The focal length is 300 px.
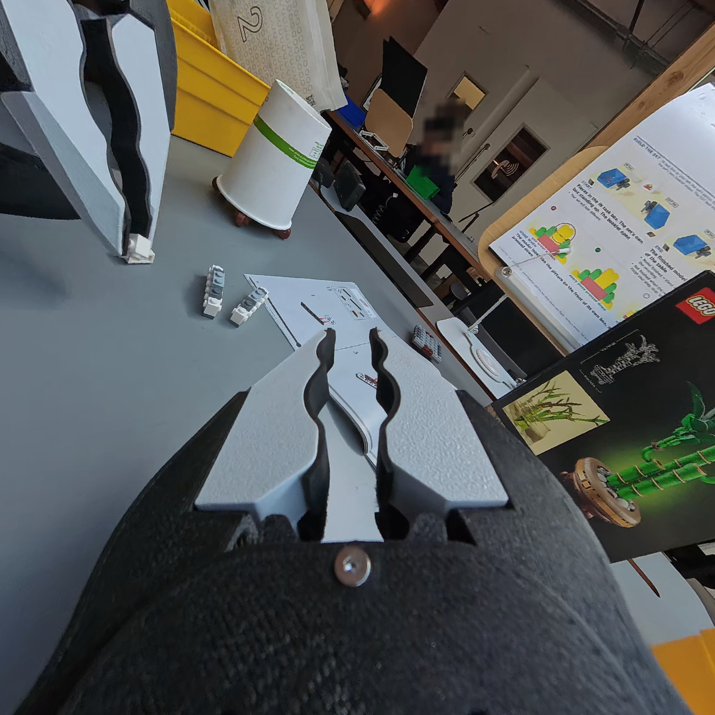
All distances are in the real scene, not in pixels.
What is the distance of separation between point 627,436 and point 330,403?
30.2cm

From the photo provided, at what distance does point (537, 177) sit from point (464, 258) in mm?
3247

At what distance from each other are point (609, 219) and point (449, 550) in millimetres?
544

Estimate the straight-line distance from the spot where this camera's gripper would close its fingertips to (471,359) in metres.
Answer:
0.43

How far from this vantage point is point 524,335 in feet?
4.09

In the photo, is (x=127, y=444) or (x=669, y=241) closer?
(x=127, y=444)

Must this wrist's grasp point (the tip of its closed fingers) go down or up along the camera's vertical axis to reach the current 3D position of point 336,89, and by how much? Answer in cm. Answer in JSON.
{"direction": "up", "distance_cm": 34.0}

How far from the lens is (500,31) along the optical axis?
3.71 metres

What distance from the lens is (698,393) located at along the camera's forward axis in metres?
0.27

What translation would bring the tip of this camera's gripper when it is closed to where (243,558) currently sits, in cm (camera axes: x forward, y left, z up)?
(-10.2, 1.8, -4.8)

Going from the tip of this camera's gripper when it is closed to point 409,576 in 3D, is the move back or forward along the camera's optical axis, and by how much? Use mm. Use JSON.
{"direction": "back", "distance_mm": 104}

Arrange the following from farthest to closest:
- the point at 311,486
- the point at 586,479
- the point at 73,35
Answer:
the point at 586,479
the point at 73,35
the point at 311,486

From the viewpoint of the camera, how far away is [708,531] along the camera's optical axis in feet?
0.86

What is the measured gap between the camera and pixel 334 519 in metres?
0.18

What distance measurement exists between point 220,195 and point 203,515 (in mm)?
375

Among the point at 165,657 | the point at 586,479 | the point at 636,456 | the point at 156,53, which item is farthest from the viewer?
the point at 586,479

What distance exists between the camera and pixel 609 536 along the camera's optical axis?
305mm

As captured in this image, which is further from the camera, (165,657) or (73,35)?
(73,35)

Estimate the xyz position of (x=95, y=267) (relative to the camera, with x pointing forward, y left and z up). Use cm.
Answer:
(18.7, 16.3, 5.6)

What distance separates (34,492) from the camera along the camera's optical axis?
113 mm

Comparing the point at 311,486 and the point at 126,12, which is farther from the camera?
the point at 126,12

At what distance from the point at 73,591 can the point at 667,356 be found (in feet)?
1.45

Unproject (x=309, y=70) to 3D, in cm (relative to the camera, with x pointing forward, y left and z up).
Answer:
(39.5, 6.4, 37.8)

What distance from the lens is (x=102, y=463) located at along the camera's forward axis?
13.1cm

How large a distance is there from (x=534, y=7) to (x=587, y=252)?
17.357 feet

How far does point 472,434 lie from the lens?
0.260ft

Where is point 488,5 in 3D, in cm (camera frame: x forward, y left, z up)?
(372.0, -161.9, 436.2)
